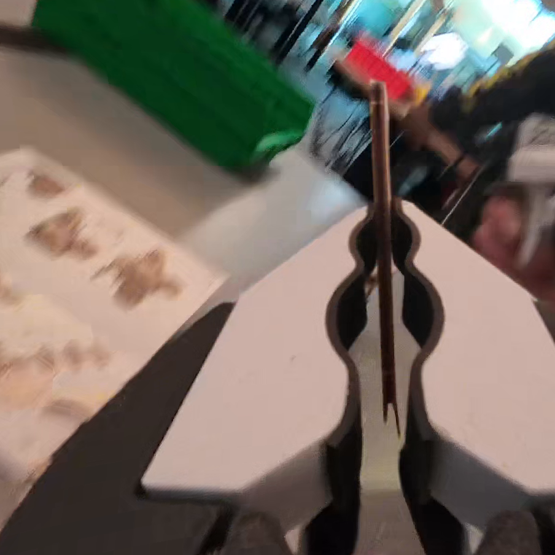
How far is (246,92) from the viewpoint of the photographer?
21.53 inches

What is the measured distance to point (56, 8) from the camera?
59.1 centimetres

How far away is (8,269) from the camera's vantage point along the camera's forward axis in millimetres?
315

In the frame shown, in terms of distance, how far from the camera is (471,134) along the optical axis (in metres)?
0.662

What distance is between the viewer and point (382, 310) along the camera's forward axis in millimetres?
150

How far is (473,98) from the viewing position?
0.674 metres

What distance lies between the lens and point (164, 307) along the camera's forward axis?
34.0 cm

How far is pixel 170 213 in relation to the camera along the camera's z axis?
46.9 centimetres

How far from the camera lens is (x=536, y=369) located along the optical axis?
73 millimetres
